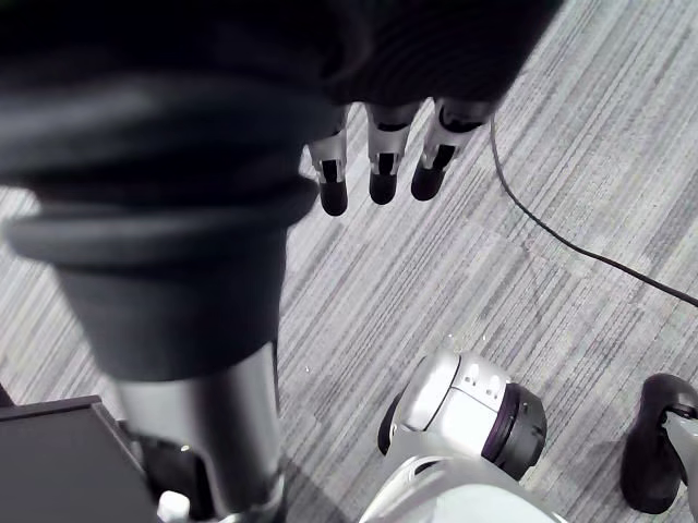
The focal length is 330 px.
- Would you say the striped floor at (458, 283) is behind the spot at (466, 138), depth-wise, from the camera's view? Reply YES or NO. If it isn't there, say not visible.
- YES
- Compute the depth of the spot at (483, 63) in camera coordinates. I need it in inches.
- Somewhere near 2.6 in.
